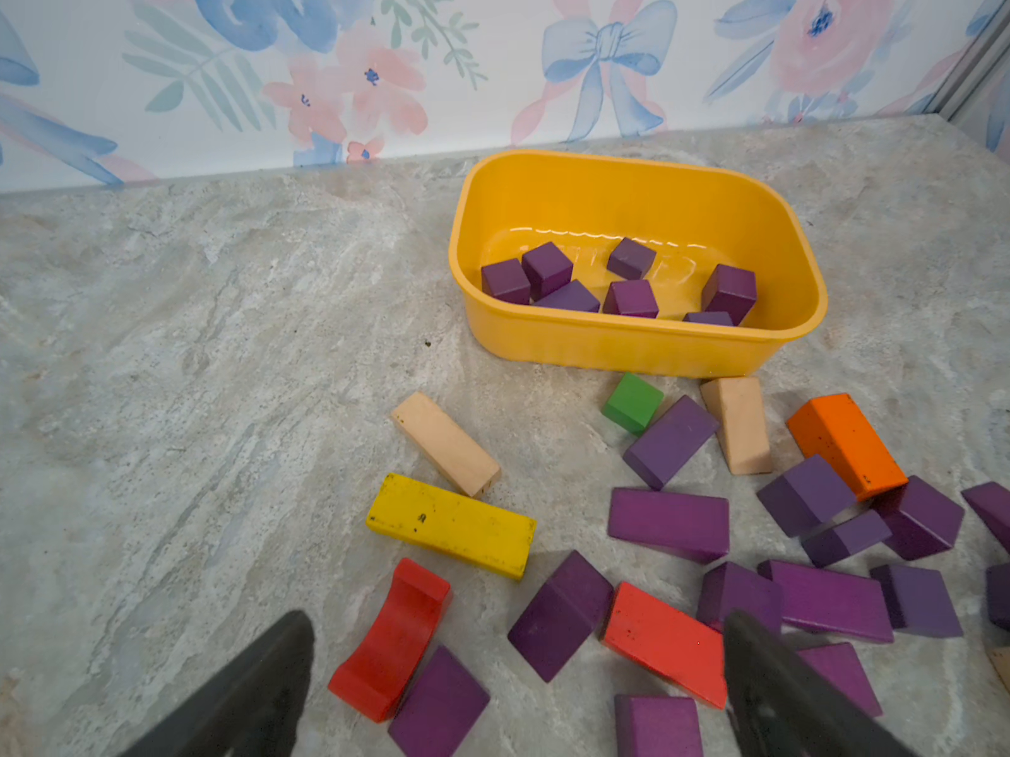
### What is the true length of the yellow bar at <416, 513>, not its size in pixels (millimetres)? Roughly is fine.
About 88 millimetres

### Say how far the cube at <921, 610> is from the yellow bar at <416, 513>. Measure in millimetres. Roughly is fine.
About 271 millimetres

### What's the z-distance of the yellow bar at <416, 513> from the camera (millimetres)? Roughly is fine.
About 233 millimetres

